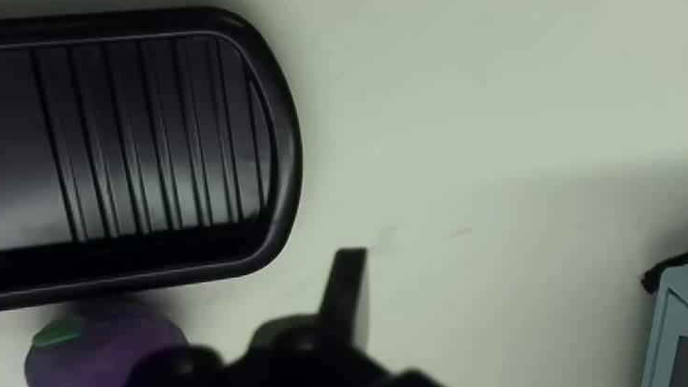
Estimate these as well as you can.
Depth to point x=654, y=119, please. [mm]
Approx. 443 mm
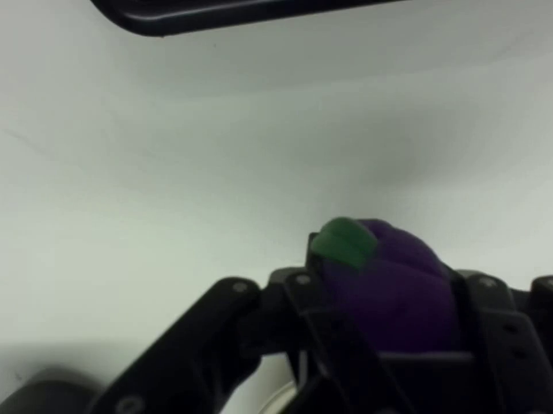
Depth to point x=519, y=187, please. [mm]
Approx. 211 mm
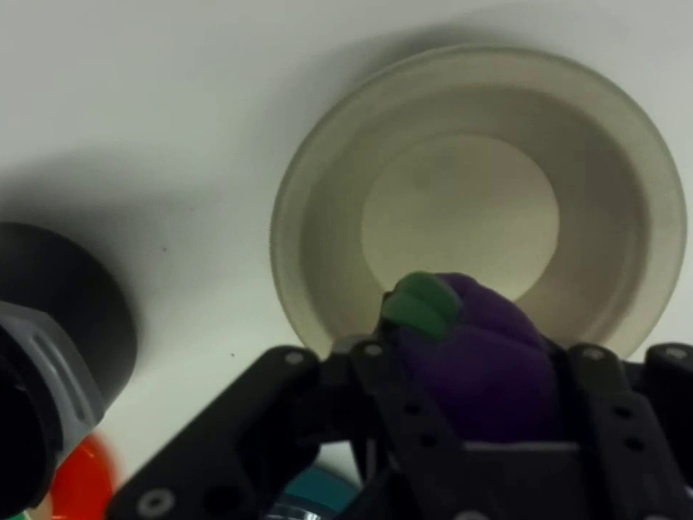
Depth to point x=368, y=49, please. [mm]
Approx. 213 mm
